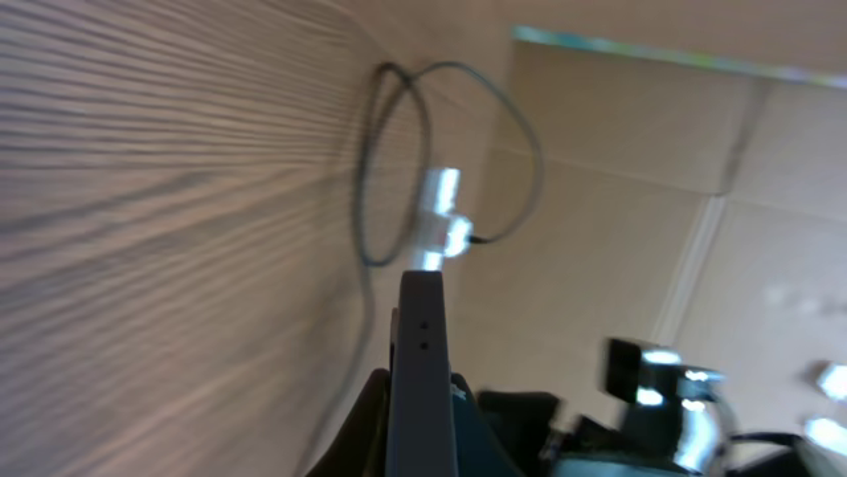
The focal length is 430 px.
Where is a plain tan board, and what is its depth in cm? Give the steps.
Location: (637, 118)
Edge pixels: (515, 100), (735, 136)
Size in pixels = √((735 - 515)² + (136 - 100)²) = 223 px
Physical size ≈ 39.8 cm
Distance from the camera = focal length · physical size / size in pixels = 430 · 39.8 / 223 = 76.7 cm
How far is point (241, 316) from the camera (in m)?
0.257
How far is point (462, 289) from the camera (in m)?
0.974
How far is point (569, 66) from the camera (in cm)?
82.0
